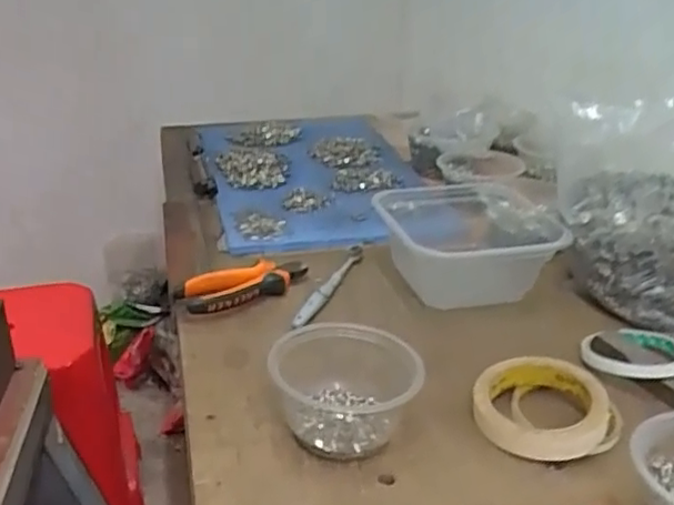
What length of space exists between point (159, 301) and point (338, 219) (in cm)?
88.3

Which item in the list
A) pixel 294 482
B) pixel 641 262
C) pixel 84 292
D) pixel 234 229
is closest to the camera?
pixel 294 482

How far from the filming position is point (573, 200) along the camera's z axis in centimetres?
74.4

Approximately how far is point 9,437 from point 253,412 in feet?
0.730

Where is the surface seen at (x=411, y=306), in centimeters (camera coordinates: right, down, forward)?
(7.5, 5.5, 71.2)

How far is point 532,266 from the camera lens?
717 millimetres

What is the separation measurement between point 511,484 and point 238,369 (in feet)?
0.804

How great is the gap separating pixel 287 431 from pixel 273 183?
522 millimetres

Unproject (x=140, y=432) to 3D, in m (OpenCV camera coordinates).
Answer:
(-0.437, 0.399, 1.497)

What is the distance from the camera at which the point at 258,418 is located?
549 mm

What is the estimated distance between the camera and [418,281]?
0.688 metres

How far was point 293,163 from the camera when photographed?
3.489 feet

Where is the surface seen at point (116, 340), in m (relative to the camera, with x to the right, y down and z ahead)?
(-0.533, 0.212, 1.618)

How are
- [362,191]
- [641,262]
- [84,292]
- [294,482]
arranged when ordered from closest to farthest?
[294,482] < [641,262] < [362,191] < [84,292]

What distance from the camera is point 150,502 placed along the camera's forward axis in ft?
4.706

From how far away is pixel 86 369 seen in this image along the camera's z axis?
1.080 m

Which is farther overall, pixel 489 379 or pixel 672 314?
pixel 672 314

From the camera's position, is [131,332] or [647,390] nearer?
[647,390]

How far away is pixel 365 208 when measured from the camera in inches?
35.37

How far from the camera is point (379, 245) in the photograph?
32.91 inches

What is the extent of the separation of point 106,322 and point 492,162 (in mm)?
1030

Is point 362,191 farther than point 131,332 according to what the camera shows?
No

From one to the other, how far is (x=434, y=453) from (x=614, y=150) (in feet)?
1.116
